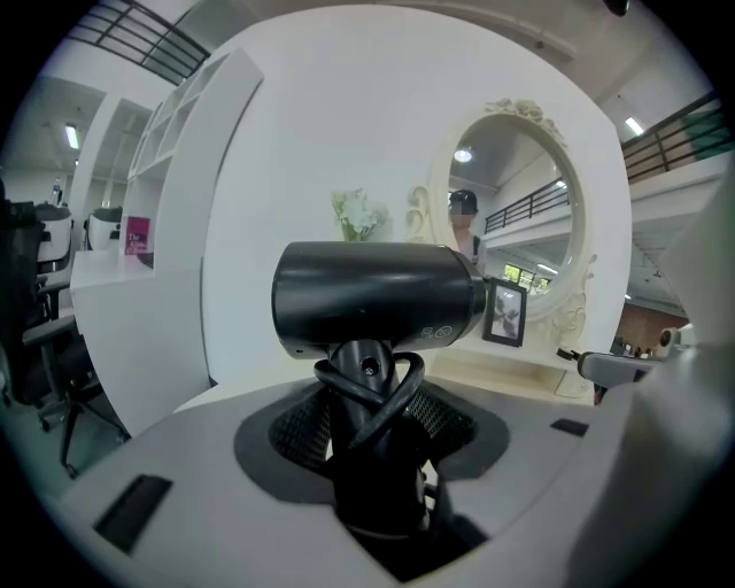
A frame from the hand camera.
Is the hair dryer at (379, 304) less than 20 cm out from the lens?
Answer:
yes
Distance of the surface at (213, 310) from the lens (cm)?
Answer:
67.4 cm, roughly.
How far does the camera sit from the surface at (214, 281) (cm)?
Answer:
64.8 cm.
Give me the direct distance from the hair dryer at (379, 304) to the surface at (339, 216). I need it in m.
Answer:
0.330 m
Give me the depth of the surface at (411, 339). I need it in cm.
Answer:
I'd estimate 10.4 cm.
